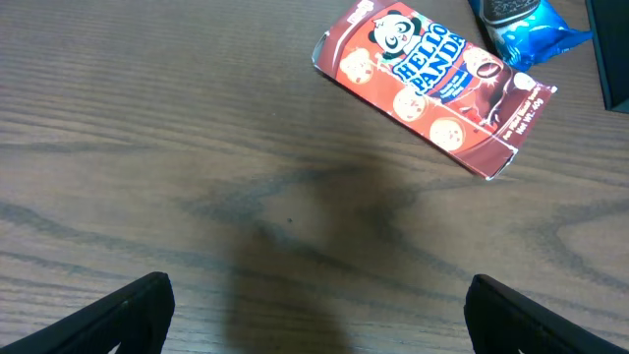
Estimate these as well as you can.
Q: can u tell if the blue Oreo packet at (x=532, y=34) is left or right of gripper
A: right
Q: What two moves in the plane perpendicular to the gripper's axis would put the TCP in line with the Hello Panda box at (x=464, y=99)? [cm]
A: right: 9.1 and up: 2.9
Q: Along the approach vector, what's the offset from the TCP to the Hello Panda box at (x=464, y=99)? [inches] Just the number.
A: 5.0
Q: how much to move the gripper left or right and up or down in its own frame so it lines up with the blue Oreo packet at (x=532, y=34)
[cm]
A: right: 15.2 and up: 6.5
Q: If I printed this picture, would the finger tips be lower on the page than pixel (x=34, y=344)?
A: no
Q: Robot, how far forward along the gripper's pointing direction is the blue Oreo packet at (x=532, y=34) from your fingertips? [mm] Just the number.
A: 175
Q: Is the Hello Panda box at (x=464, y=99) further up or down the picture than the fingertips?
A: up
